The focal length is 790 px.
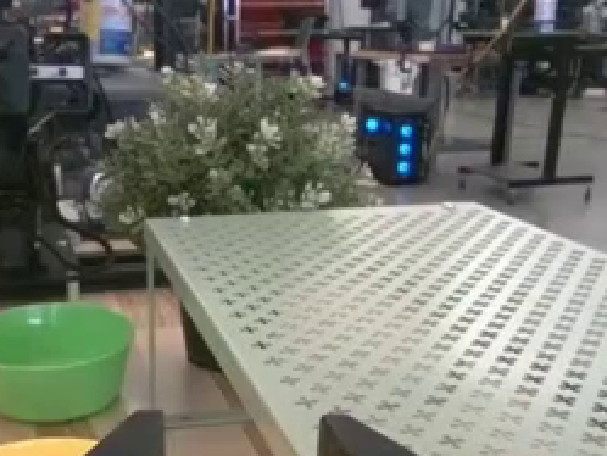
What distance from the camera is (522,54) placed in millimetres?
4246

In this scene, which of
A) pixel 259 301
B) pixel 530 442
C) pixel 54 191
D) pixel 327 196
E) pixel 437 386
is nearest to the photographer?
pixel 530 442

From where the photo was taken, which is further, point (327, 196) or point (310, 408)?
point (327, 196)

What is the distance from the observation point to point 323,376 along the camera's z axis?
10.49 inches

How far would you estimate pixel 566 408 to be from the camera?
0.826ft

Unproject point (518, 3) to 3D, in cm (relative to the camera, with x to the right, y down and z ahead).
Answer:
(101.3, -107.8, 424.3)

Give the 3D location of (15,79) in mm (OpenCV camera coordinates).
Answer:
(-206, -107, 555)

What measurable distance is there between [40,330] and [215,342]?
1.012 feet

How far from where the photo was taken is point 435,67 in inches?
169.63

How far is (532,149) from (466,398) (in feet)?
15.24

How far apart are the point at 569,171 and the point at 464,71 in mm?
810

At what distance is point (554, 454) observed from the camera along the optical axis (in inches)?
8.78

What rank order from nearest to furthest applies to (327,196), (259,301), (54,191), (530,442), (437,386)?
(530,442), (437,386), (259,301), (327,196), (54,191)

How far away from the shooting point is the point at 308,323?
31.4 centimetres

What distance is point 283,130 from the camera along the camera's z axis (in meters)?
0.53

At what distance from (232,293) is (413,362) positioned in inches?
3.85

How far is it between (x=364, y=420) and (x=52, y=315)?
0.39 metres

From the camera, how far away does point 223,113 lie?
1.693 feet

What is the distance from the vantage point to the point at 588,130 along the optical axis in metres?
5.29

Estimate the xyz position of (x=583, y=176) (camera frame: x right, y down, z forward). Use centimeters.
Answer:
(134.6, -23.4, 423.8)

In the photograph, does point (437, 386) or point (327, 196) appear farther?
point (327, 196)

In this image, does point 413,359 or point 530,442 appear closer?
point 530,442

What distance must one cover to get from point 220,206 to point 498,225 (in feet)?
0.54
